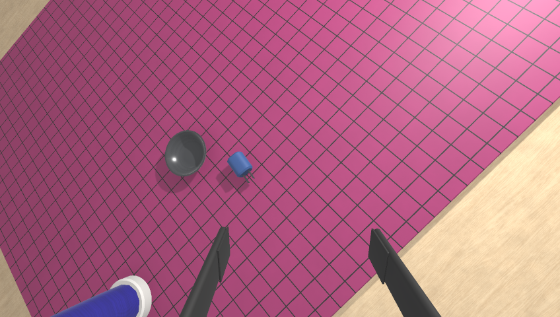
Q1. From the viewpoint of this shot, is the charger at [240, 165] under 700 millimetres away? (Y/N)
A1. Y

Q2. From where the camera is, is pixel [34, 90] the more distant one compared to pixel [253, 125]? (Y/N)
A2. Y

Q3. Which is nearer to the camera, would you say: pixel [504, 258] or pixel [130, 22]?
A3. pixel [130, 22]

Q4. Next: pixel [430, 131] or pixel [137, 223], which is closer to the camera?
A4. pixel [430, 131]

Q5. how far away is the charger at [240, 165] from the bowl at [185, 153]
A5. 136 millimetres

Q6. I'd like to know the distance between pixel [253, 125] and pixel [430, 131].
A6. 306 millimetres

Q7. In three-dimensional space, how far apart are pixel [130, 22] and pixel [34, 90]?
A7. 326 millimetres

